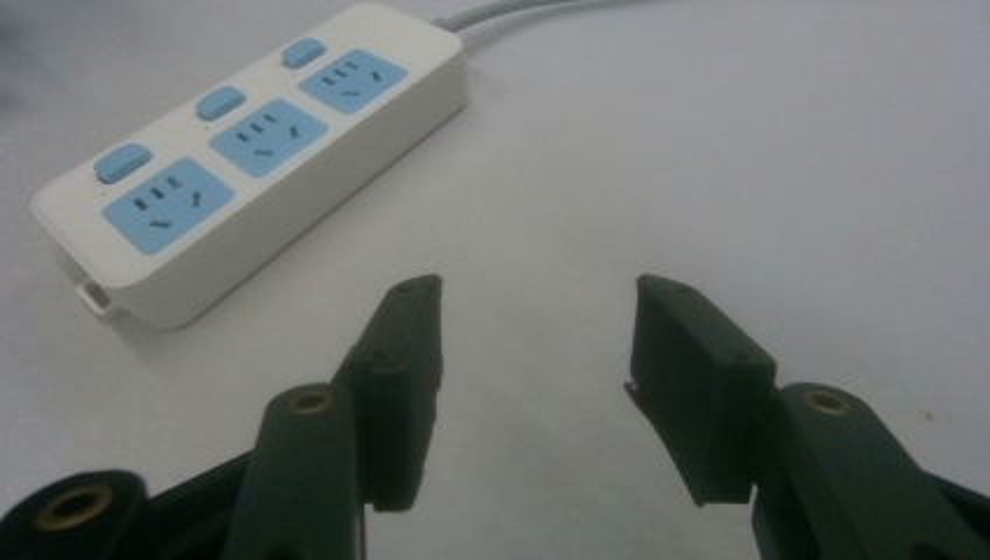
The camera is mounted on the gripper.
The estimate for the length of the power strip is 159 millimetres.
